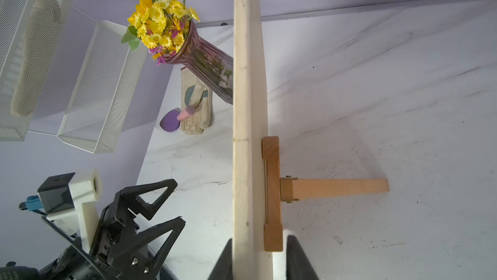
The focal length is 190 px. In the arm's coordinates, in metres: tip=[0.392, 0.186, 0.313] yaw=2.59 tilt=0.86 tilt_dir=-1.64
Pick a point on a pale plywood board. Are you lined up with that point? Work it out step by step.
Pale plywood board: at (251, 259)
Where the gripper would land, going straight down: (268, 243)
Gap right in the picture ≈ 0.010 m (measured parallel to the ground, though from here the point appears left of the landing spot)
Gap up in the picture ≈ 0.001 m
Picture right, in the arm's axes = (cos(yaw), sin(yaw)) = (cos(2.59), sin(2.59)) = (-0.852, 0.524)
Picture up, in the arm's axes = (-sin(yaw), cos(yaw)) = (-0.524, -0.852)
Move = gap right × picture right + gap up × picture up = 0.010 × (-0.852, 0.524) + 0.001 × (-0.524, -0.852) = (-0.009, 0.004) m
New position = tip + move = (0.392, 0.186) + (-0.009, 0.004) = (0.383, 0.190) m
Distance to move = √((-0.009)² + 0.004²) = 0.010 m
Lined up (within 0.02 m)? 0.010 < 0.02, so yes
